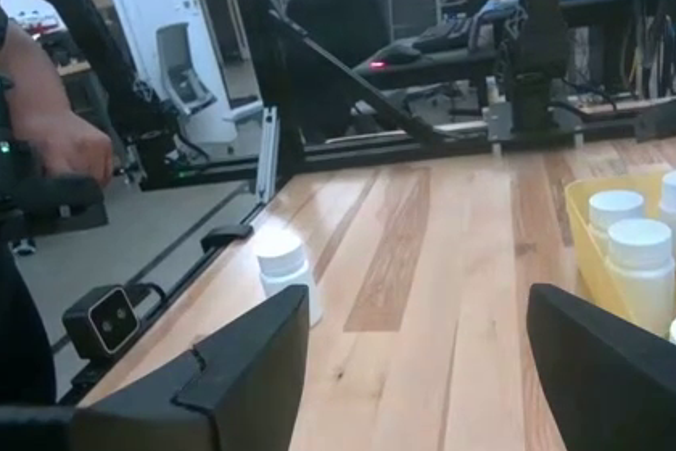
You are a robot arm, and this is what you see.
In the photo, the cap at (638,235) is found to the right of the gripper.
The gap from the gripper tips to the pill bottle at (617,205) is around 0.29 meters.
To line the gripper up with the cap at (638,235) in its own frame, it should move 0.15 meters right and 0.07 meters down.
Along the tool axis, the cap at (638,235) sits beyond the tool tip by 0.20 meters.
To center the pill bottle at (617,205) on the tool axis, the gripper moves 0.16 meters right and 0.06 meters down.
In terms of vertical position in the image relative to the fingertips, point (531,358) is further down.
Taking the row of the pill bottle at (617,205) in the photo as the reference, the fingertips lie below it.
